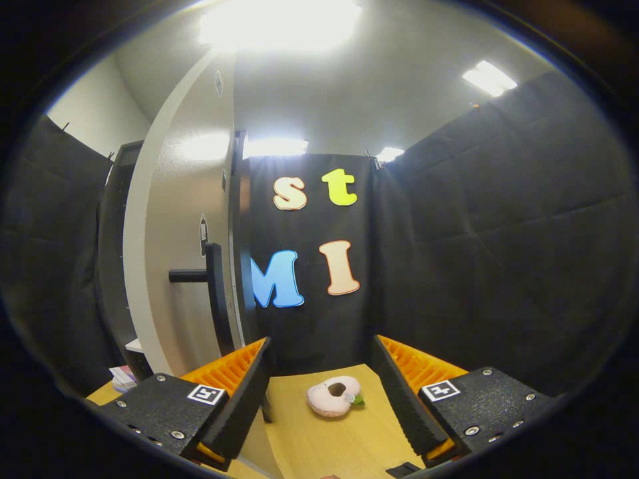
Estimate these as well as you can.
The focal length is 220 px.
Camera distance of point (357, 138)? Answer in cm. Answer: 227 cm
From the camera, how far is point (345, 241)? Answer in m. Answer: 1.02 m
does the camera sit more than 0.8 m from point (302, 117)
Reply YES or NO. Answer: YES
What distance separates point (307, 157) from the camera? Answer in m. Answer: 1.14 m
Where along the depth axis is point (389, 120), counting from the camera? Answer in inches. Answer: 75 in
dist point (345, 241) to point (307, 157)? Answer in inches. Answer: 23 in
